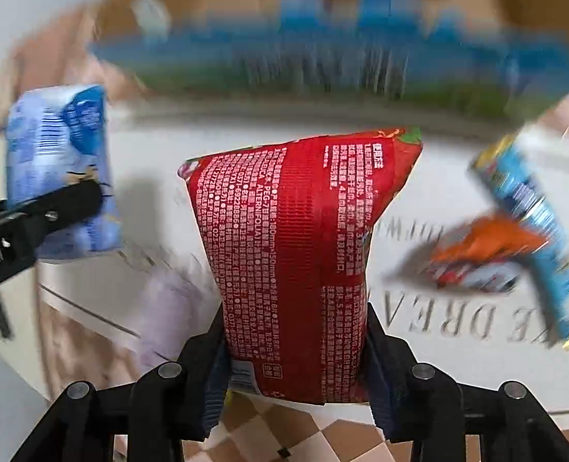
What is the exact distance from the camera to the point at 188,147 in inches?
10.47

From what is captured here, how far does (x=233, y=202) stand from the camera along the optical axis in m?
0.08

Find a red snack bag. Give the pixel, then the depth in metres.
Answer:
(298, 249), 0.079 metres

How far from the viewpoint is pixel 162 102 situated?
0.901 ft

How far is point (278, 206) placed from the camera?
78mm

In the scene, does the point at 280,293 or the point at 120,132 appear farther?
the point at 120,132

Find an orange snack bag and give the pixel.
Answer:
(484, 249)

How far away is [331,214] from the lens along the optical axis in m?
0.07

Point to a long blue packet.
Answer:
[558,270]

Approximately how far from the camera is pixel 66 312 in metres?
0.33

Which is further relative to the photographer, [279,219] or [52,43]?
[52,43]

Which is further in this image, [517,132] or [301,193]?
[517,132]

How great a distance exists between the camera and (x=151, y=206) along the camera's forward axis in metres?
0.28

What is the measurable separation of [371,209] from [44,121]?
6.31 inches

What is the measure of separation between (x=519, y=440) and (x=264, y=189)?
8.6 centimetres

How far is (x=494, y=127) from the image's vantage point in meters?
0.19

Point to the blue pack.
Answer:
(60,167)

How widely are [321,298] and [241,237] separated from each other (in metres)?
0.03

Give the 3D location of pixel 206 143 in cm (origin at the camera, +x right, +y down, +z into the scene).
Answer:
(-6.6, -7.4, 26.1)

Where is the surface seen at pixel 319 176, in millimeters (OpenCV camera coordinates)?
(8, -13, 77)
